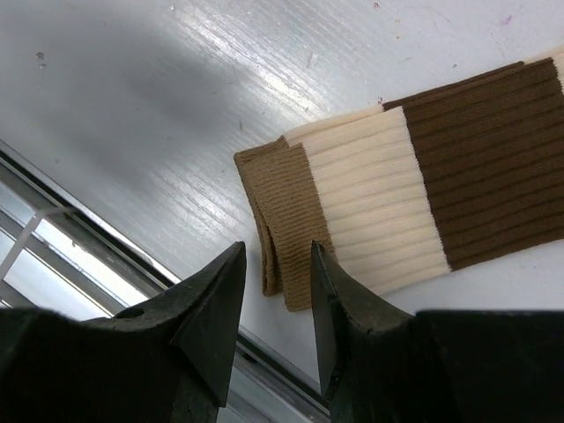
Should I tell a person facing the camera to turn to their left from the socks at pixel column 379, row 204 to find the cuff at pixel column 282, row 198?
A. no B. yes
A

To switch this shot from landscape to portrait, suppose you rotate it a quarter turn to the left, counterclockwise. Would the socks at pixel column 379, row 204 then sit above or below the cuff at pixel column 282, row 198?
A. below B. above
B

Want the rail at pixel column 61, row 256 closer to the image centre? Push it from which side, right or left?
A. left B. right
A

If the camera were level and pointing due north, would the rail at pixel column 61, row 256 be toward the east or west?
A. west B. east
A

